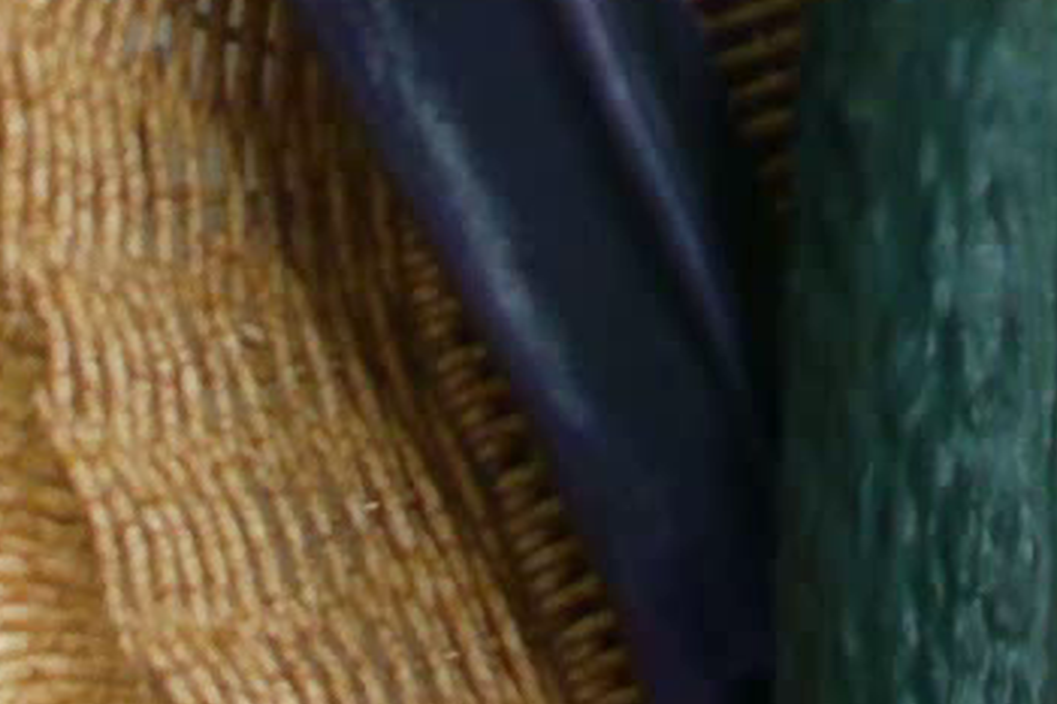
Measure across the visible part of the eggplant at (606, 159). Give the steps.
Real size ≈ 3.4 cm
Edges: (439, 244), (717, 104)
Size in pixels = √((717 − 439)² + (244 − 104)²) = 311 px
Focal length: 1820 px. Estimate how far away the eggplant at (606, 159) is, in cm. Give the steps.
Distance from the camera = focal length × real size ÷ size in pixels = 1820 × 3.4 ÷ 311 = 19.9 cm
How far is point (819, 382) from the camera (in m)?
0.153
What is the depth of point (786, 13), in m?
0.237
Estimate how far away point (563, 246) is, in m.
0.197
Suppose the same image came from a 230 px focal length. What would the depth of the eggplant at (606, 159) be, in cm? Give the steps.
Distance from the camera = focal length × real size ÷ size in pixels = 230 × 3.4 ÷ 311 = 2.5 cm
